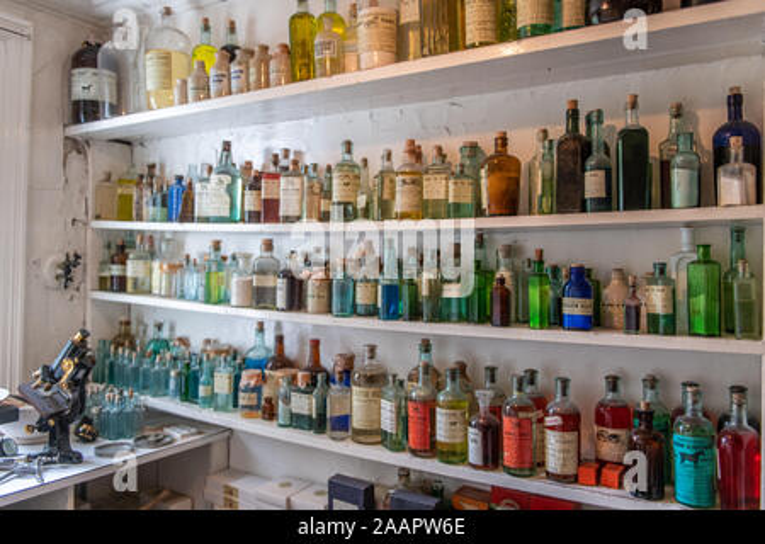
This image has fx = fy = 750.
(1) Quick check: how far is the brown glass bottle at (572, 164) from the cobalt blue bottle at (577, 300)?
a) 0.15 m
b) 0.08 m
c) 0.48 m
d) 0.27 m
Solution: d
(2) Work out how far the brown glass bottle at (572, 164) is from the camera's viewpoint.
a) 13.71 m
b) 6.49 m
c) 3.08 m
d) 1.46 m
Solution: d
(3) Between the microscope at (60, 398) and the cobalt blue bottle at (577, 300), which is nearer the lens?
a) the microscope
b) the cobalt blue bottle
Solution: b
(4) Determine the distance from the microscope at (60, 398) to point (470, 124).
a) 0.53 m
b) 1.16 m
Solution: b
(5) Determine the distance from the blue glass bottle at (390, 284) to the dark green bottle at (633, 162).
a) 0.28 m
b) 0.19 m
c) 0.57 m
d) 0.40 m
Solution: c
(6) Compared with the dark green bottle at (633, 162), is point (191, 34) closer to the camera?
a) Yes
b) No
Solution: b
(7) what is distance of point (470, 124) to the camera
a) 0.18 m
b) 0.80 m
c) 0.38 m
d) 1.71 m
Solution: d
(8) Distance of the blue glass bottle at (390, 284) from the lens?
a) 0.89 m
b) 1.66 m
c) 0.25 m
d) 0.47 m
Solution: b
